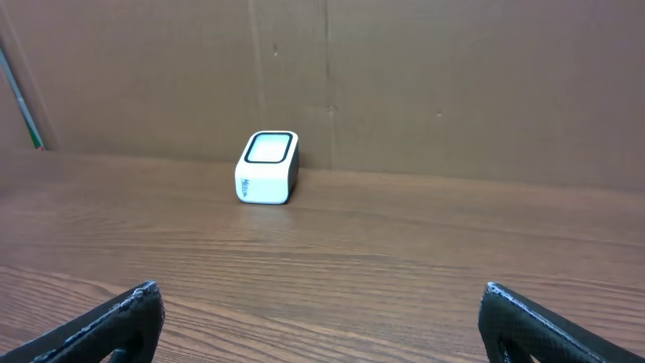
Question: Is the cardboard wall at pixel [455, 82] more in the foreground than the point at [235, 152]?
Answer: Yes.

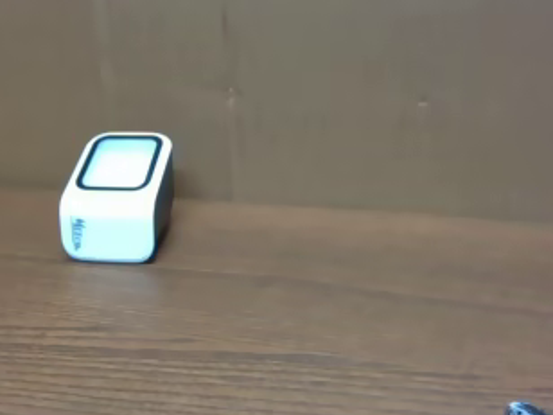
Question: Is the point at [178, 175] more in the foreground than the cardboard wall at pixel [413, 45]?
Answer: No.

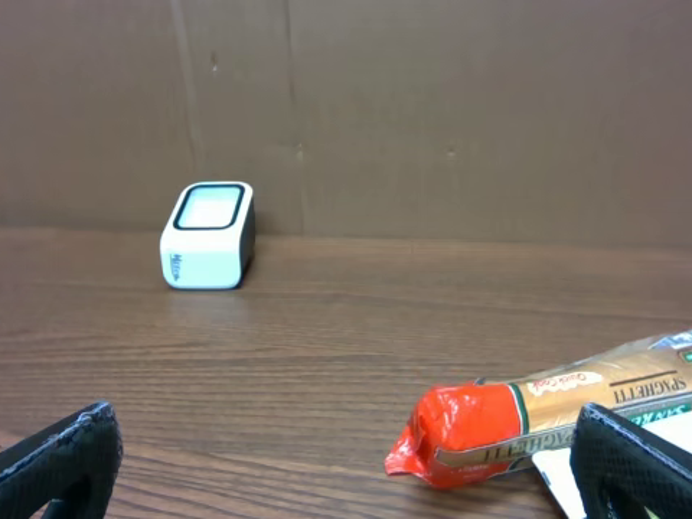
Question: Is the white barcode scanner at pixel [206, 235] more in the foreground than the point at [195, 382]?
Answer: No.

